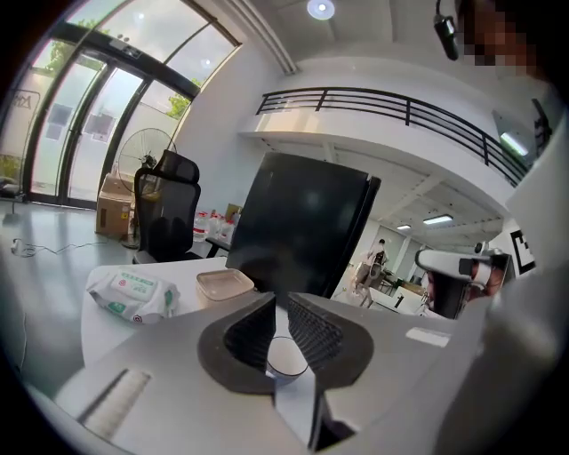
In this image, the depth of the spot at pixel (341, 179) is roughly 0.3m.
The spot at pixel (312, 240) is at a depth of 0.4m.
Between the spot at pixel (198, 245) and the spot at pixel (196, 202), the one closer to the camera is the spot at pixel (196, 202).
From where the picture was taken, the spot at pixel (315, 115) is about 1.8m away.
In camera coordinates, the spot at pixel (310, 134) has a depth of 1.8m.
